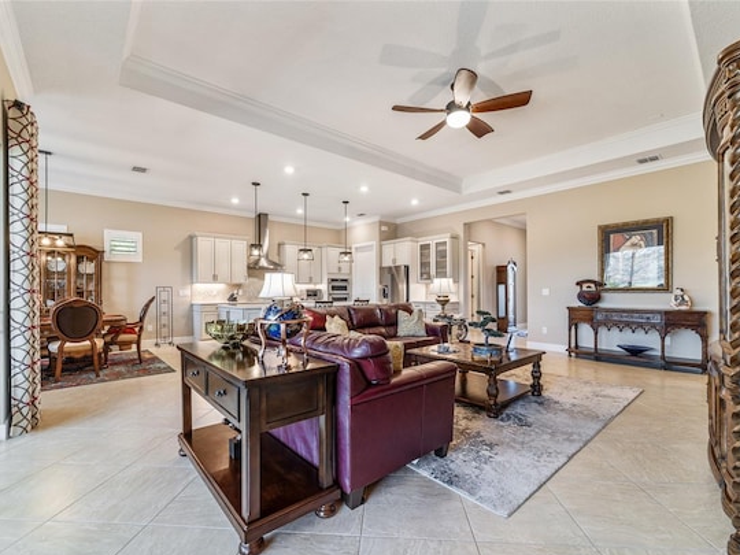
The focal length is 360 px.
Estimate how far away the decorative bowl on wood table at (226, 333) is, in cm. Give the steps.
Endpoints: (204, 324), (253, 331)
Real span ~ 29.5 cm
Apparent span = sqrt((253 - 204)**2 + (331 - 324)**2) = 49 px
Distance = focal length * real span / apparent span = 360 * 29.5 / 49 = 216.7 cm
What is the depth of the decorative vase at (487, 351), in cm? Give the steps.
Endpoints: (471, 351), (503, 351)
Real span ~ 32.2 cm
Apparent span = 503 - 471 = 32 px
Distance = focal length * real span / apparent span = 360 * 32.2 / 32 = 362.3 cm
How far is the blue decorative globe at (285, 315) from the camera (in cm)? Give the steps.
Endpoints: (262, 317), (302, 317)
Real span ~ 21.4 cm
Apparent span = 302 - 262 = 40 px
Distance = focal length * real span / apparent span = 360 * 21.4 / 40 = 192.6 cm
